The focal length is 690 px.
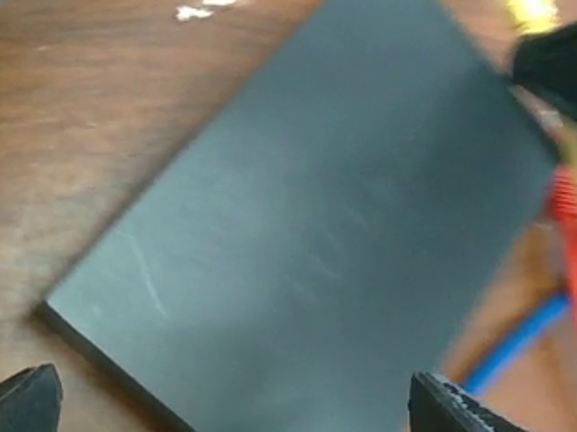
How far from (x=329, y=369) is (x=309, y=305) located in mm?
18

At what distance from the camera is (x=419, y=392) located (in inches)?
5.46

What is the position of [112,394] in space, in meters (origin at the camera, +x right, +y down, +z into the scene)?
(-0.048, 0.048, 0.182)

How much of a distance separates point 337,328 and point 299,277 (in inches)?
0.72

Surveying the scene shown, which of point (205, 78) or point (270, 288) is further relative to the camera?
point (205, 78)

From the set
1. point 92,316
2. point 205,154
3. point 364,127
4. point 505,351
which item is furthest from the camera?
point 505,351

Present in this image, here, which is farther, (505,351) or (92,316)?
(505,351)

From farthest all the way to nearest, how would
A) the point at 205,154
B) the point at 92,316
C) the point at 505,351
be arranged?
the point at 505,351
the point at 205,154
the point at 92,316

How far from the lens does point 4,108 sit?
0.614 ft

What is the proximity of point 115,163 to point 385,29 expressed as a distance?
0.307 ft

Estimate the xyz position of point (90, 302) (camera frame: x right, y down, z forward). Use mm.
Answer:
(-47, 21, 162)

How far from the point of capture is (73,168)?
192 millimetres

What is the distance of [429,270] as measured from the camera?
21.0cm

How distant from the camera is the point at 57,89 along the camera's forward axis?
0.195 meters

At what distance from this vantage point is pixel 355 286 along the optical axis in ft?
0.644

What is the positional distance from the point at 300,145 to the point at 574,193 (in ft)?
0.393

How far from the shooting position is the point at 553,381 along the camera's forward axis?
0.837 feet

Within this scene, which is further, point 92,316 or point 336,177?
point 336,177

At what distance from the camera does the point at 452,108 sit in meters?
0.227

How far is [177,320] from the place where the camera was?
171mm

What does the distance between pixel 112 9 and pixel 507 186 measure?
137 millimetres

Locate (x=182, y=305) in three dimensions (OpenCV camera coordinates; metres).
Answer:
(-0.027, 0.023, 0.172)

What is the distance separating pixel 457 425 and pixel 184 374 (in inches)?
3.09
